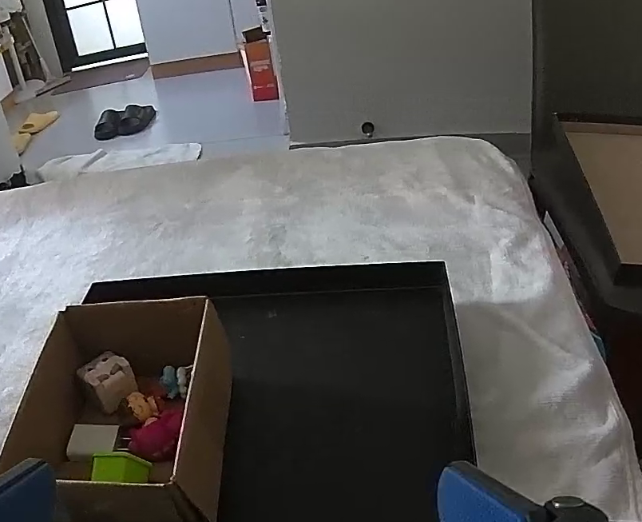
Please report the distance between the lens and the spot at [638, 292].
Looks like 0.623 metres.

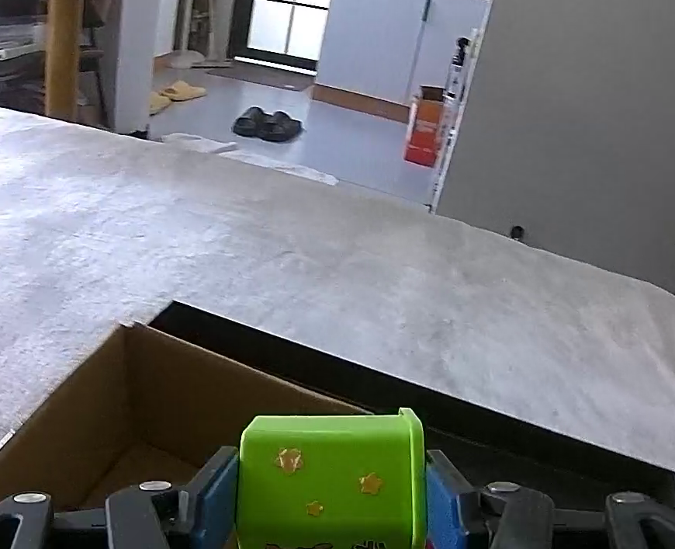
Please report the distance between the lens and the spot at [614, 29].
Looks like 1.268 metres.

